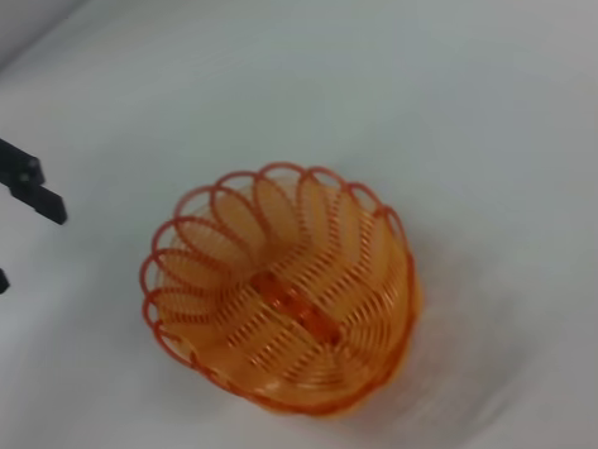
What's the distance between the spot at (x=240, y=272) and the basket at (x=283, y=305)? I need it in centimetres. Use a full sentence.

Going straight from the spot at (x=240, y=272) to the basket at (x=283, y=305) covers 4.3 centimetres.

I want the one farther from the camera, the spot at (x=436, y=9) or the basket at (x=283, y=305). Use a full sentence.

In this photo, of the spot at (x=436, y=9) and the basket at (x=283, y=305), the more distant one is the spot at (x=436, y=9).

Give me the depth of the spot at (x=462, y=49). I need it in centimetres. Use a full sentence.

From where the picture was taken, the spot at (x=462, y=49) is about 52.3 centimetres away.

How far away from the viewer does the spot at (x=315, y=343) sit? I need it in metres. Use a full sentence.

In this image, the depth of the spot at (x=315, y=343) is roughly 0.397 metres.

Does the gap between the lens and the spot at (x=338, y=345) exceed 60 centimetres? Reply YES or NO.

NO

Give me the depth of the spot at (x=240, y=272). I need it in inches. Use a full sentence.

Seen from the camera, the spot at (x=240, y=272) lies at a depth of 17.8 inches.

